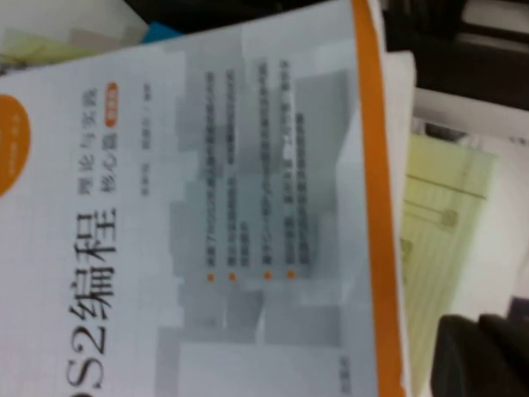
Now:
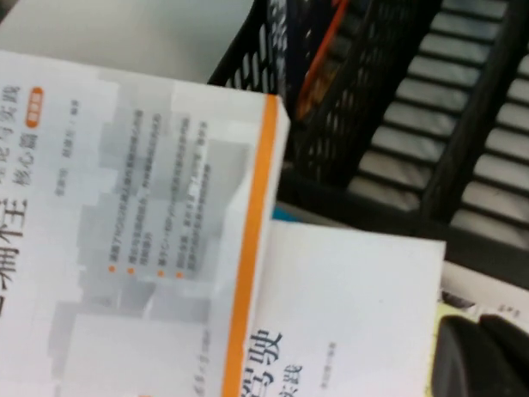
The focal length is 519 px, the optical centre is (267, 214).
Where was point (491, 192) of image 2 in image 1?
[509, 11]
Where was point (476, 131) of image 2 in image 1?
out of view
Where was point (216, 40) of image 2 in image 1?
out of view
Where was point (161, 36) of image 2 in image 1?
out of view
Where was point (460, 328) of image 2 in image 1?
on the gripper
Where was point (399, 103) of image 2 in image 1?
out of view
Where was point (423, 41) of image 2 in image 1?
out of view
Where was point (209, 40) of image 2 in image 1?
out of view
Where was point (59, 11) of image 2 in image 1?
out of view
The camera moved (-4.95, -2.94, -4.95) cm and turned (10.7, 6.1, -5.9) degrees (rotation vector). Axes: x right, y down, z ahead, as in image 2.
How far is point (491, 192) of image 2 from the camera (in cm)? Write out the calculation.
Match in image 1: (509, 11)
Lens distortion: small
Without the rotation = (509, 11) rotated by (-10.7, -6.1, 5.9) degrees = (448, 143)
Parallax in y = 143 - 192 = -49 px
Pixels from centre = 143 - 214 = -71 px
Depth = (focal length × move down - pixels from centre × move ahead) / parallax = (519 × (-2.94) - (-71) × (-4.95)) / (-49) = (-1525.86 - 351.45) / (-49) = -1877.31 / (-49) = 38.3 cm
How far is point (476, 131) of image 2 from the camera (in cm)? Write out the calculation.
Match in image 1: out of view, so can't triangulate
Depth ≈ 40.1 cm
